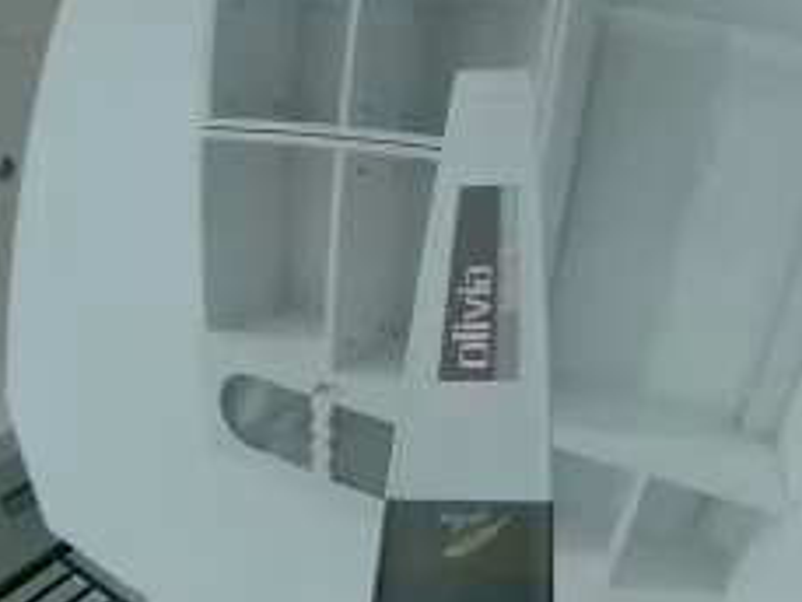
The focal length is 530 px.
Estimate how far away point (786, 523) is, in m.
0.727
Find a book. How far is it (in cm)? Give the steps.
Location: (471, 477)
Opposite edges: (386, 486), (550, 502)
Span in the image = √((550 - 386)² + (502 - 486)²) = 165 px
True span ≈ 3.4 cm
Depth = focal length · true span / span in the image = 530 · 3.4 / 165 = 10.9 cm
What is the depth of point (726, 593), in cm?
87.9
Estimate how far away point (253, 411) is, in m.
1.069
